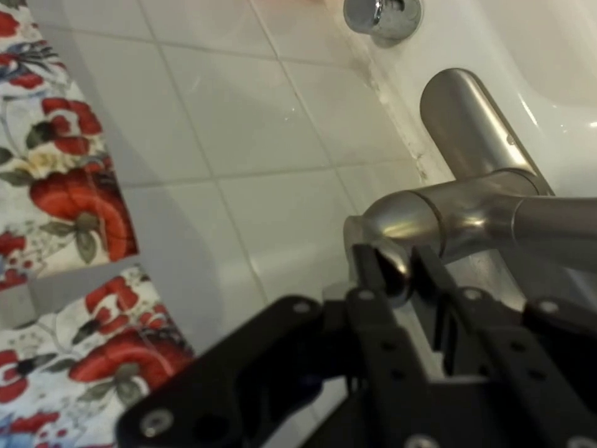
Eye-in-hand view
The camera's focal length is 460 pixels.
- Please tell me the depth of the tiled wall located at [261, 125] as seen from the camera.
- About 13.4 inches from the camera.
- Is point [203, 175] further back in the scene than the floral curtain located at [25, 156]?
- Yes.
- How far is the floral curtain located at [25, 156] from the tiled wall located at [261, 125]?
- That's roughly 8.1 inches.
